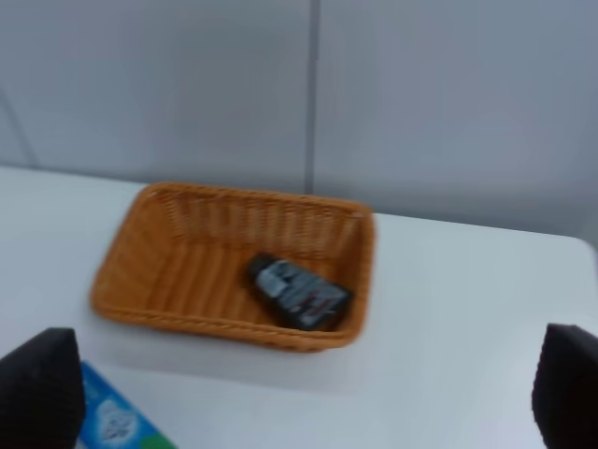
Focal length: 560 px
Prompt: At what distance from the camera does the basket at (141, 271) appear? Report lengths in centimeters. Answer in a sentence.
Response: The camera is separated from the basket at (141, 271) by 67.5 centimeters.

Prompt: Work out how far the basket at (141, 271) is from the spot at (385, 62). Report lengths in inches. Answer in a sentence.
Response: The spot at (385, 62) lies at a distance from the basket at (141, 271) of about 14.6 inches.

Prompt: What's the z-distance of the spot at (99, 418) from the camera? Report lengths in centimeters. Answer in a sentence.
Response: The spot at (99, 418) appears at a camera distance of 56.1 centimeters.

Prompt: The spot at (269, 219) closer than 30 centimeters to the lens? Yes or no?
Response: No

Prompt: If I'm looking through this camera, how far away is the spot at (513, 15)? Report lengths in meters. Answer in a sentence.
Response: Relative to the camera, the spot at (513, 15) sits at a depth of 0.558 meters.

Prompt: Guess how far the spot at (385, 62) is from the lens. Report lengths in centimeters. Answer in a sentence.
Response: From the viewpoint of this photo, the spot at (385, 62) is 62.0 centimeters away.

